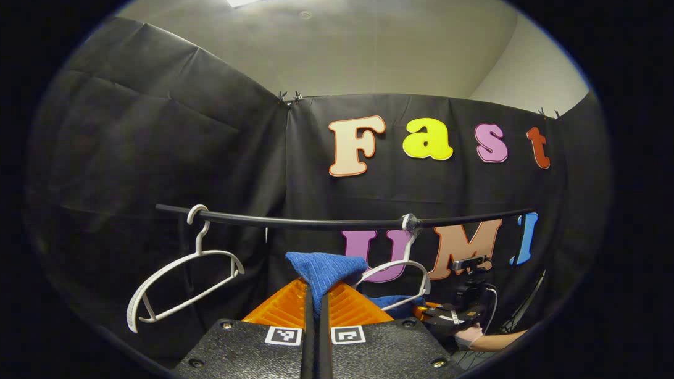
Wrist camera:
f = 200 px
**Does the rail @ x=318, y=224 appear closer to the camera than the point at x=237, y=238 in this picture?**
Yes

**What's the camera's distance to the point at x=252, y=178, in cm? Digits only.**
77.4

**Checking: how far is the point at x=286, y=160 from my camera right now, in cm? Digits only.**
96.8

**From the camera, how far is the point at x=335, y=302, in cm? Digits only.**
10.2

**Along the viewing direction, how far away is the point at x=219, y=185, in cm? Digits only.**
60.3

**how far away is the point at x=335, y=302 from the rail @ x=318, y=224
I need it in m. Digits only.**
0.180

